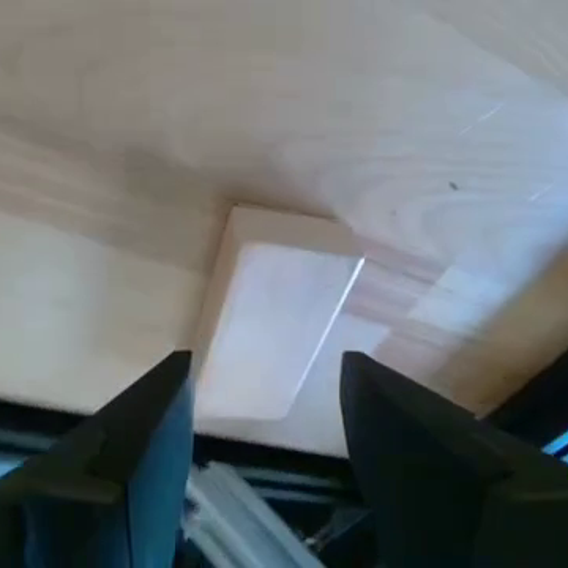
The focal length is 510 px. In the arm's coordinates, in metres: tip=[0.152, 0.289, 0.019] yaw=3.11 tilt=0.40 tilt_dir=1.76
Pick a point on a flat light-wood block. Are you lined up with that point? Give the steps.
Flat light-wood block: at (276, 322)
Going straight down, the gripper lands at: (260, 300)
Gap right in the picture ≈ 0.004 m
Gap up in the picture ≈ -0.008 m
Picture right, in the arm's axes = (cos(yaw), sin(yaw)) = (cos(3.11), sin(3.11)) = (-1.000, 0.032)
Picture up, in the arm's axes = (-sin(yaw), cos(yaw)) = (-0.032, -1.000)
Move = gap right × picture right + gap up × picture up = 0.004 × (-1.000, 0.032) + (-0.008) × (-0.032, -1.000) = (-0.004, 0.008) m
Goal = tip + move = (0.152, 0.289) + (-0.004, 0.008) = (0.148, 0.297) m
Length of the move = √((-0.004)² + 0.008²) = 0.009 m
Lined up (within 0.02 m)? 0.009 < 0.02, so yes
